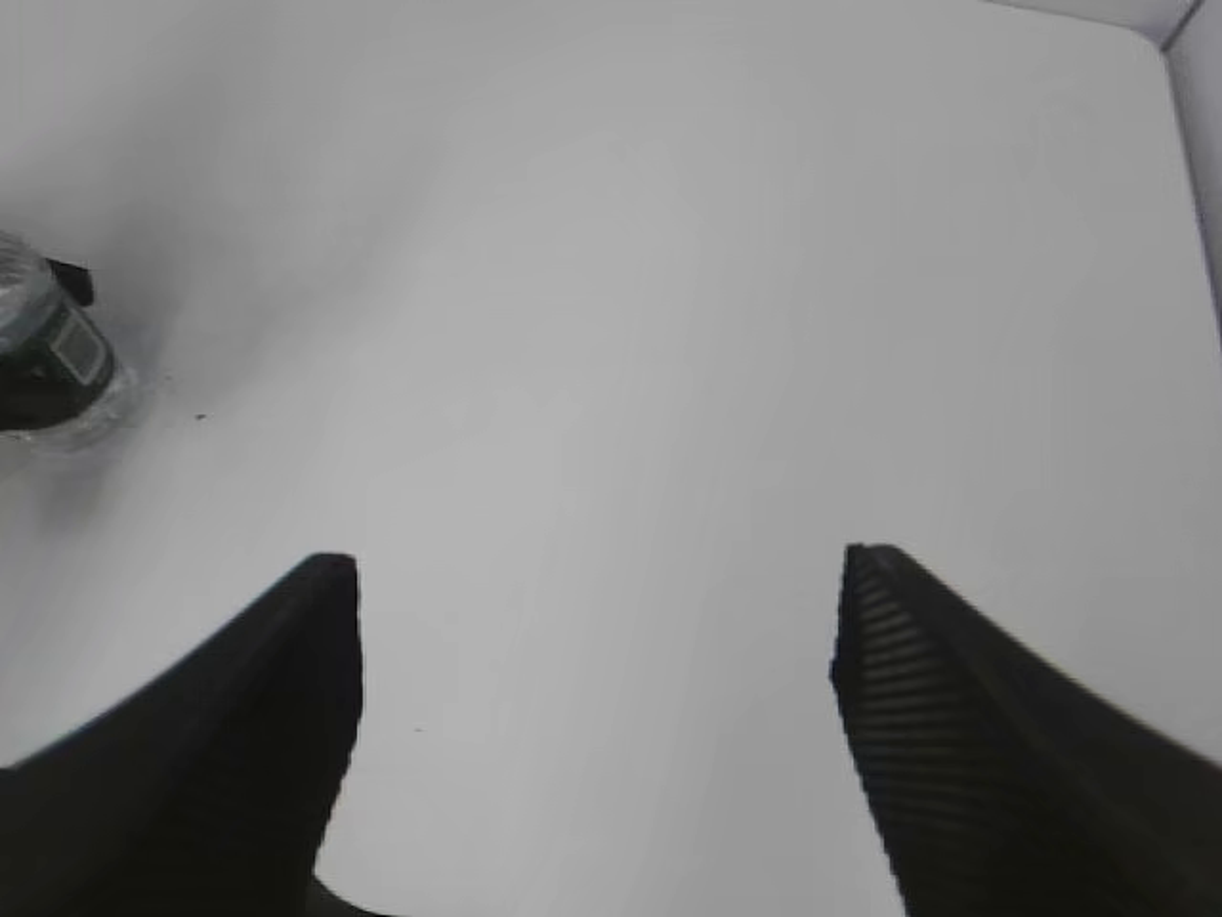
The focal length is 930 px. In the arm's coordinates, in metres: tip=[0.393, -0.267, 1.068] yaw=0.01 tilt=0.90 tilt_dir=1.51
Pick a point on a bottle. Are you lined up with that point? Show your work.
Bottle: at (48, 352)
Spot straight below the gripper: (527, 811)
Offset right in the picture ≈ -0.198 m
Offset up in the picture ≈ 0.169 m
Picture right, in the arm's axes = (cos(yaw), sin(yaw)) = (cos(0.01), sin(0.01)) = (1.000, 0.010)
Picture up, in the arm's axes = (-sin(yaw), cos(yaw)) = (-0.010, 1.000)
Move = offset right × picture right + offset up × picture up = -0.198 × (1.000, 0.010) + 0.169 × (-0.010, 1.000) = (-0.200, 0.167) m
Goal = tip + move = (0.393, -0.267) + (-0.200, 0.167) = (0.193, -0.100) m
Distance to move = √((-0.200)² + 0.167²) = 0.261 m
Lined up (within 0.02 m)? 0.261 ≥ 0.02, so no
